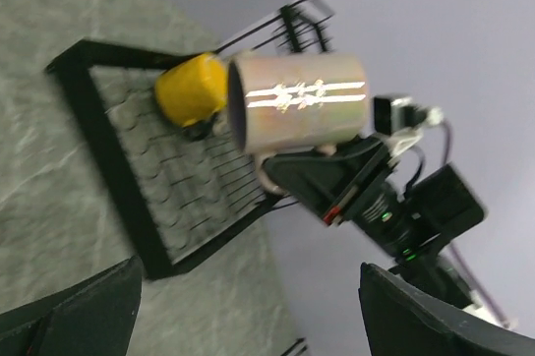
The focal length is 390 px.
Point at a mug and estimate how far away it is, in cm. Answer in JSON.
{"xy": [298, 100], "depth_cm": 32.9}
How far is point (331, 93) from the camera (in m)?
0.335
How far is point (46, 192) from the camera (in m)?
0.406
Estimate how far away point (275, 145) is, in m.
0.348
